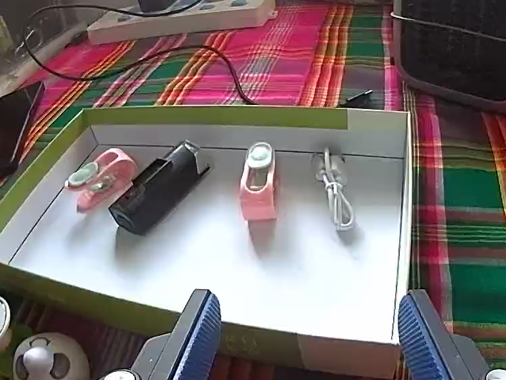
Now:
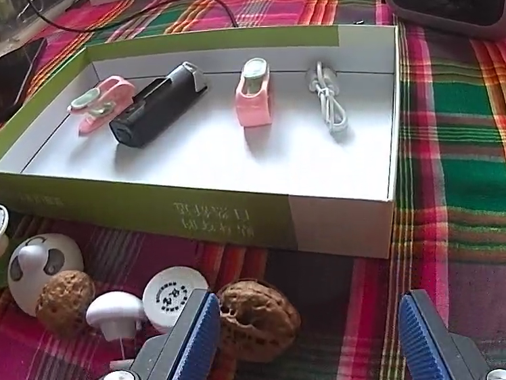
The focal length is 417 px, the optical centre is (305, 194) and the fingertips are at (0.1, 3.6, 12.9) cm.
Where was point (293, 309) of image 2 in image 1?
out of view
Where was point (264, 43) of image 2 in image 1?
[270, 122]
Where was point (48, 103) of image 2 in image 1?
[45, 172]
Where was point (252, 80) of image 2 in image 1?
[257, 171]
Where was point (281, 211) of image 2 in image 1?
[290, 344]
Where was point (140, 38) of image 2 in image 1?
[139, 102]
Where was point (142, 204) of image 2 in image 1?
[144, 308]
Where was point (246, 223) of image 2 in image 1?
[253, 347]
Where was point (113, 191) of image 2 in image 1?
[115, 297]
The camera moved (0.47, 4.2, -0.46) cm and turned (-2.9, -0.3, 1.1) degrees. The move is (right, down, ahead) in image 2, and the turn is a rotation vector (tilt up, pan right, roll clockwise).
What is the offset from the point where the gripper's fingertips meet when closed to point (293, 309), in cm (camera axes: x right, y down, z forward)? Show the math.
Match in image 1: out of view, so can't triangulate
Depth by eye ≈ 14.2 cm
Right of the camera = (x - centre x) * depth / focal length = (293 - 305) * 14.2 / 417 = -0.4 cm
Down from the camera = (y - centre y) * depth / focal length = (309 - 194) * 14.2 / 417 = 3.9 cm
From the fingertips = (right, down, depth) - fingertips = (-0.4, 3.9, 14.2) - (0.1, 3.6, 12.9) = (-0.5, 0.3, 1.3) cm
Between the fingers? maybe
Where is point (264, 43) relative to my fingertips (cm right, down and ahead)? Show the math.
Match in image 1: (270, 122)
Lens distortion: too large to triangulate
Depth by eye ≈ 26.2 cm
Right of the camera ≈ -2.7 cm
Down from the camera ≈ -10.0 cm
From the fingertips = (right, down, depth) - fingertips = (-2.7, -10.0, 26.2) - (0.1, 3.6, 12.9) = (-2.8, -13.6, 13.3) cm
Between the fingers? no
